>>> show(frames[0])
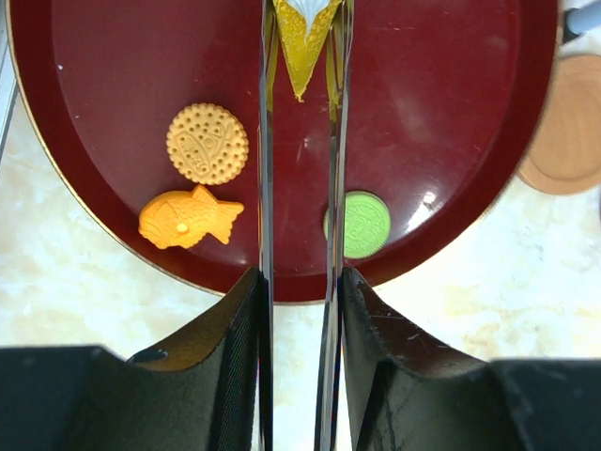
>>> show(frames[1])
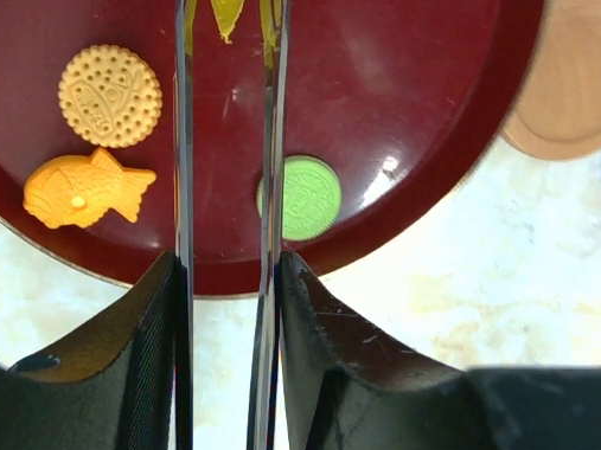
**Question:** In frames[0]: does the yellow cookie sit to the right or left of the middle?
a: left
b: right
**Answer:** a: left

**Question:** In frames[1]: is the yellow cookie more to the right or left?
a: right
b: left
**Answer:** b: left

